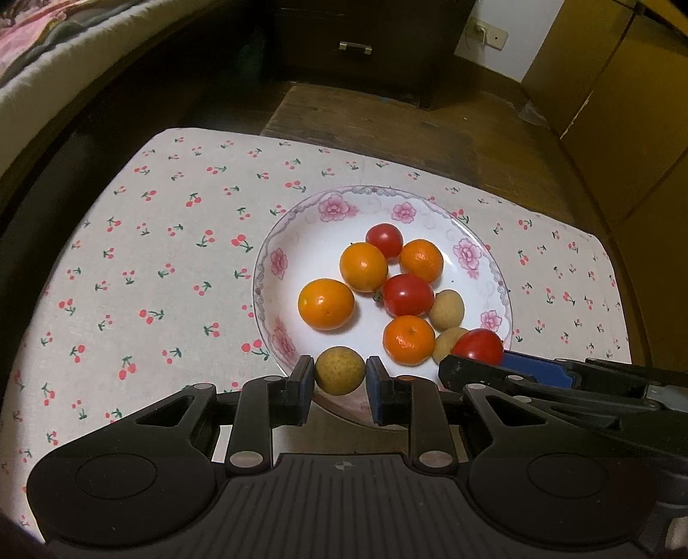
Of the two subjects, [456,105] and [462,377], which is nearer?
[462,377]

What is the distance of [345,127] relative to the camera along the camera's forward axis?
1.185 feet

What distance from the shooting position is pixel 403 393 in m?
0.11

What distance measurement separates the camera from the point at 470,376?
0.484 ft

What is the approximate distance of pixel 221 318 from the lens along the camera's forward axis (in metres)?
0.21

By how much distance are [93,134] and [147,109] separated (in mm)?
122

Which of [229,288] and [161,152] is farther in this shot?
[161,152]

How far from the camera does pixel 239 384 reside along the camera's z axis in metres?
0.19

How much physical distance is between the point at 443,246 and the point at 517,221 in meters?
0.12

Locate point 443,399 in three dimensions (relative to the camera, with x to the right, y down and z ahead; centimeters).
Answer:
(3.2, 3.5, 9.5)

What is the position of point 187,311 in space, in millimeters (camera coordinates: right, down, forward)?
(-110, 15, 209)

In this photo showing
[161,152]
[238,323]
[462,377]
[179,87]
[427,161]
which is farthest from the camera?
[179,87]

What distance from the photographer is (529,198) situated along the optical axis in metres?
0.79

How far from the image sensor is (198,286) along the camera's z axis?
0.719 ft

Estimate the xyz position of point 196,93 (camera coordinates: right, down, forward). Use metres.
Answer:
(-0.270, -0.362, 0.468)

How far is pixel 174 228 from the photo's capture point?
23.8 centimetres

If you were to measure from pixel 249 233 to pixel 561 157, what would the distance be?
1083 mm

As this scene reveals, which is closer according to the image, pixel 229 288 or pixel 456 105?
pixel 229 288

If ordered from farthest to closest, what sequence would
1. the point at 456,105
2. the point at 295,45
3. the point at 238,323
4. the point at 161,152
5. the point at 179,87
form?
the point at 456,105
the point at 295,45
the point at 179,87
the point at 161,152
the point at 238,323

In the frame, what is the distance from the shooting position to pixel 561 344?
0.25m

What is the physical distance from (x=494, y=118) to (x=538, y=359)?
1.19 m

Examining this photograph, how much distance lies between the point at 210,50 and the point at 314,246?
21.15 inches

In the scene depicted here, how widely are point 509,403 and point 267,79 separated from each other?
102.9 cm
